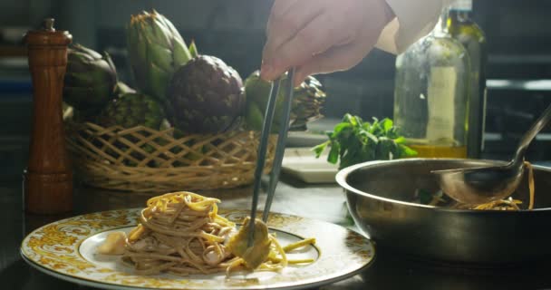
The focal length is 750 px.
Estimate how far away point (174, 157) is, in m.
1.238
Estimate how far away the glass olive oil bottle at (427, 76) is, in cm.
135.3
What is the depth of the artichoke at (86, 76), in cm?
126.4
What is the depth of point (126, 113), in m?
1.246
